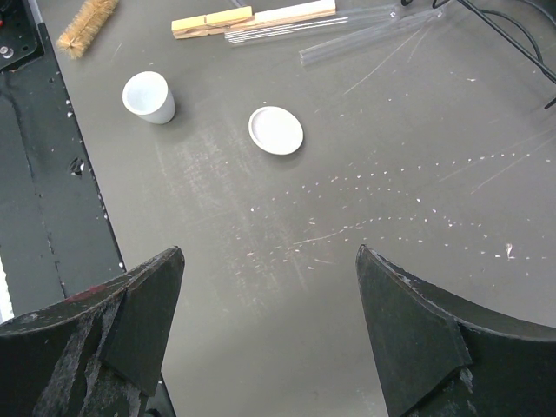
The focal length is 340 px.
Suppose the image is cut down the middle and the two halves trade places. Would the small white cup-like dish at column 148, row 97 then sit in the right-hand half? Yes
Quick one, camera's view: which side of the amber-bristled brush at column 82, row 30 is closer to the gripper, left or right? Right
